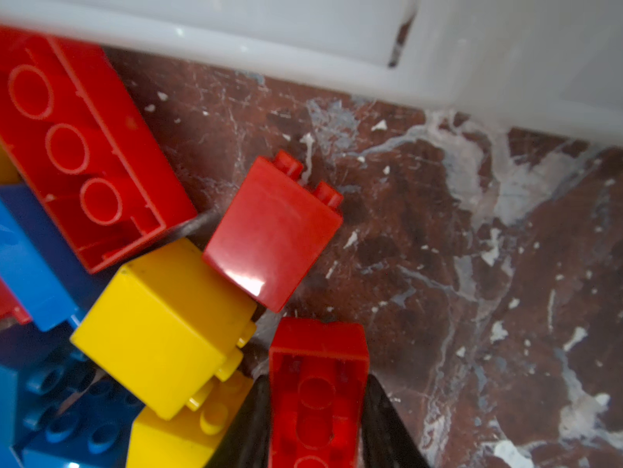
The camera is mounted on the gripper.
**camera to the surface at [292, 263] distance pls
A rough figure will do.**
8 centimeters or so.

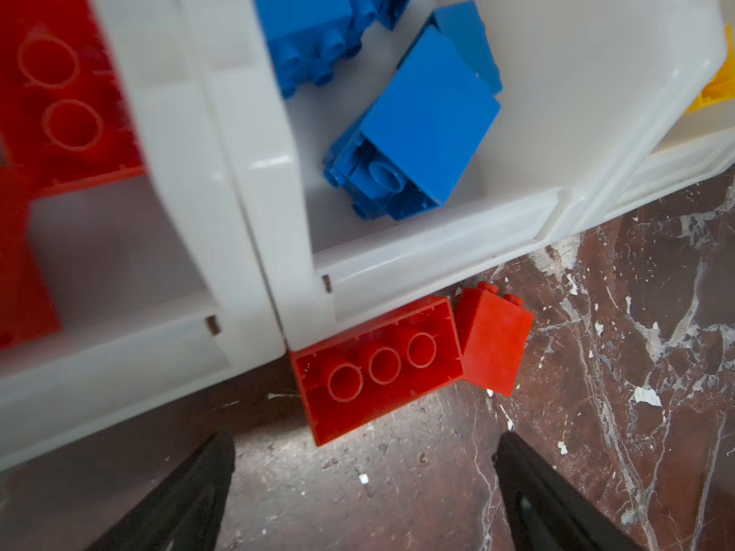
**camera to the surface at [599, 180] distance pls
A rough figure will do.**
11 centimeters or so.

